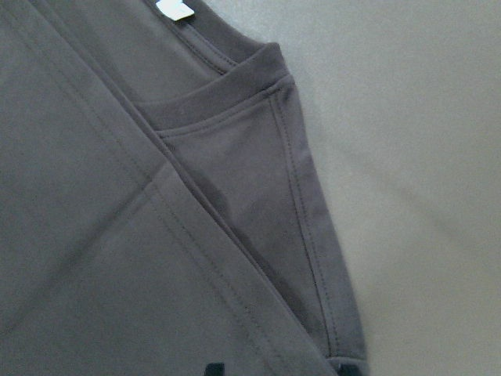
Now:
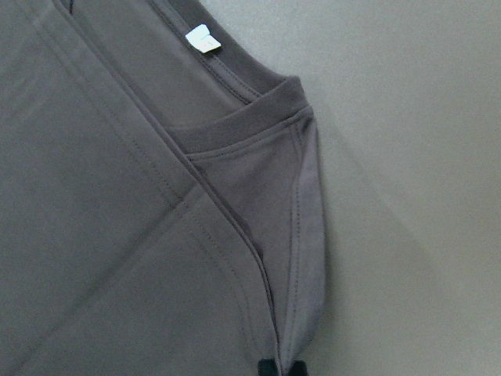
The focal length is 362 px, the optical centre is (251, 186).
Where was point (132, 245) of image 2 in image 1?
[97, 232]
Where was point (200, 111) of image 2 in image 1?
[171, 84]
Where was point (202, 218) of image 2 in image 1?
[174, 200]
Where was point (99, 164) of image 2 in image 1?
[63, 144]
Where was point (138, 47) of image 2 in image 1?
[106, 18]
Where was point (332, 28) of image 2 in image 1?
out of view
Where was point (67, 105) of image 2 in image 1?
[30, 82]
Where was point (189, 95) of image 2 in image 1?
[159, 67]
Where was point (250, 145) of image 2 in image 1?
[227, 118]
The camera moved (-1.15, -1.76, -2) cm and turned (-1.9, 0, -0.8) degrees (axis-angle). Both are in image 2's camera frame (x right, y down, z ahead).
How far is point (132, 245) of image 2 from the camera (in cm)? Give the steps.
Same point in image 1: (97, 232)
Lens distortion: small
Without the rotation = (97, 232) rotated by (1.9, 0, 0.8) degrees = (97, 218)
Disparity in x = 97 - 132 = -35 px
Pixels from centre = 97 - 251 = -154 px
Depth = (focal length · move right - pixels from centre · move ahead) / disparity = (362 · (-1.15) - (-154) · (-2)) / (-35) = (-416.3 - 308) / (-35) = -724.3 / (-35) = 20.7 cm
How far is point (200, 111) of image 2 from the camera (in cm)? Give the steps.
Same point in image 1: (171, 84)
Lens distortion: small
Without the rotation = (171, 84) rotated by (1.9, 0, 0.8) degrees = (172, 70)
Disparity in y = 70 - 111 = -41 px
Pixels from centre = 70 - 186 = -116 px
Depth = (focal length · move down - pixels from centre · move ahead) / disparity = (362 · (-1.76) - (-116) · (-2)) / (-41) = (-637.12 - 232) / (-41) = -869.12 / (-41) = 21.2 cm
